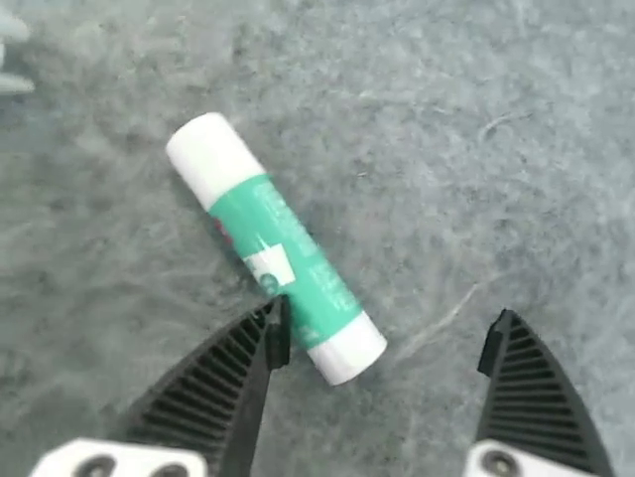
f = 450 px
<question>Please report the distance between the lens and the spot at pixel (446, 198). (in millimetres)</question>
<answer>about 155 millimetres</answer>
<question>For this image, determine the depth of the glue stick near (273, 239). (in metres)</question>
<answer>about 0.123 metres</answer>
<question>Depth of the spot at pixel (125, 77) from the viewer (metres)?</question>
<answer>about 0.149 metres</answer>
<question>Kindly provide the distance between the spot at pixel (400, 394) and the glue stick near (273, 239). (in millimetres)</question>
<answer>about 62 millimetres</answer>
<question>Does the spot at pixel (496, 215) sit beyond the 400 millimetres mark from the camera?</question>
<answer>no</answer>
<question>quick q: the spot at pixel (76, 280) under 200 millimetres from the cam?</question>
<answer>yes</answer>
